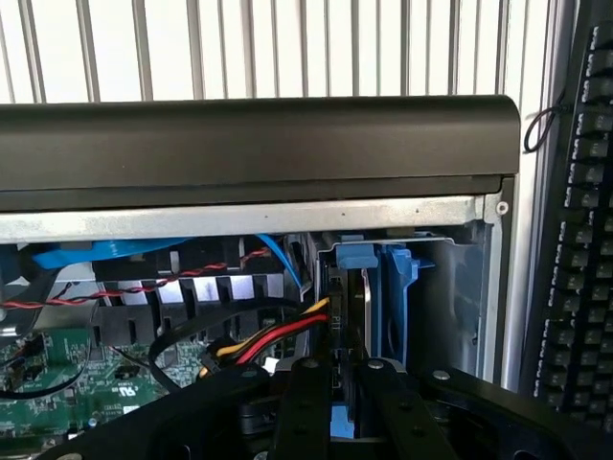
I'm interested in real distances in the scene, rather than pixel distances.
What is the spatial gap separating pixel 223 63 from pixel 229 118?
0.19 m

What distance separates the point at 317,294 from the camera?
0.574 ft

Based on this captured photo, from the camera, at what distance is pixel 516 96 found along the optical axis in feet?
1.02

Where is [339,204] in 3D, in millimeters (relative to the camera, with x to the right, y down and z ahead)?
(12, -11, 140)

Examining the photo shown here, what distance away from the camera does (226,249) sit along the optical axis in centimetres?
20.3

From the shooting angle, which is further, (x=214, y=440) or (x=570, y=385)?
(x=570, y=385)

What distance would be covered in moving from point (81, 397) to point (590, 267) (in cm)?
43.2

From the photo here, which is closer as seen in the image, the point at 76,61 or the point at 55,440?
the point at 76,61

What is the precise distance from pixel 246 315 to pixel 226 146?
12.2 cm

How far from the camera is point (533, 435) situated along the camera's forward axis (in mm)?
80

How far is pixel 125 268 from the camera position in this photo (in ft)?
0.68

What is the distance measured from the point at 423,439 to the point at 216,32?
30.4 cm

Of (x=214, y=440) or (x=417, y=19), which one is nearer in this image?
(x=214, y=440)

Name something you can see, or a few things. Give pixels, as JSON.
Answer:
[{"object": "disk", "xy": [346, 327]}]

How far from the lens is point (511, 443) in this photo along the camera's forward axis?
8.6 centimetres

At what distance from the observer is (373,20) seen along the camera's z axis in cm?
29.4

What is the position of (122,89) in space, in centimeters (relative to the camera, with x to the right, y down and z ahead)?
(-14.3, -11.2, 29.1)

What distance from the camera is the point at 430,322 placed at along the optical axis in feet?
0.70
